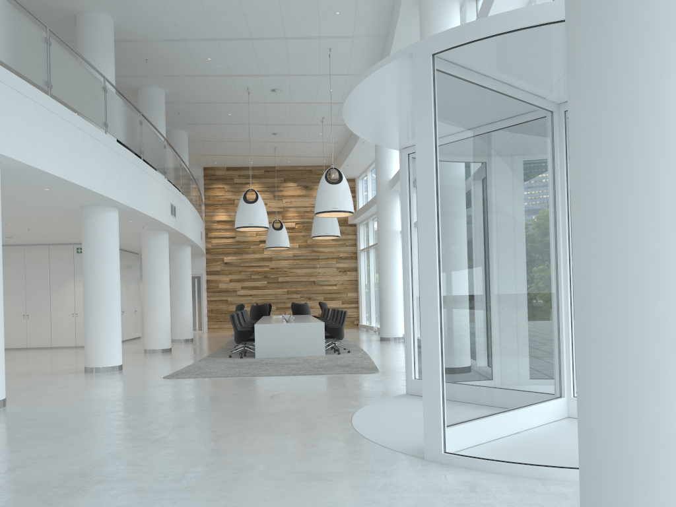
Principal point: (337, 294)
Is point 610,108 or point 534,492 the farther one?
point 534,492

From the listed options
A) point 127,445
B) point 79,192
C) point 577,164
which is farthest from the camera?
point 79,192

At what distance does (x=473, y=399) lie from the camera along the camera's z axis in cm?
420

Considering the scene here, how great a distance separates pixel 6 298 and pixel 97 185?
9.68m

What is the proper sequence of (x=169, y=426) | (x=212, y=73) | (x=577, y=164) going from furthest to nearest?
(x=212, y=73)
(x=169, y=426)
(x=577, y=164)

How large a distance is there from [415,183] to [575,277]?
5.13 metres

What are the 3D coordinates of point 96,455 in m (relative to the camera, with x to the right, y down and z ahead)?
(-2.01, 1.34, 4.85)

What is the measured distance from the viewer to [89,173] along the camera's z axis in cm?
936

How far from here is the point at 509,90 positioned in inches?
159

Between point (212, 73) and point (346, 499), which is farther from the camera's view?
point (212, 73)

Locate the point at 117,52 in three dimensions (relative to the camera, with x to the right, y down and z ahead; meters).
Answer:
(-4.76, -5.23, 12.67)

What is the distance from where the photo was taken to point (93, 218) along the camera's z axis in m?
10.8

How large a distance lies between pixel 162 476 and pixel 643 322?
11.2ft

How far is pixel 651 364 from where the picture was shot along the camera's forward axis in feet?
6.77

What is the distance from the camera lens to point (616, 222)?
214 centimetres

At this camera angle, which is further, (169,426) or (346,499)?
(169,426)

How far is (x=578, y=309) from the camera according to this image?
7.70 ft

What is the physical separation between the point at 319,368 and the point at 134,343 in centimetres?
1008

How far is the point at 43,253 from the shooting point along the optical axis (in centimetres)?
1725

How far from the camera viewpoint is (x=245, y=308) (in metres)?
23.7

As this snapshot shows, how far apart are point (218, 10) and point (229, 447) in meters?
9.02

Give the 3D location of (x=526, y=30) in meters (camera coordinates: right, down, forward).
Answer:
(1.28, -1.79, 3.98)

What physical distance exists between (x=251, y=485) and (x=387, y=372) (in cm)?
589
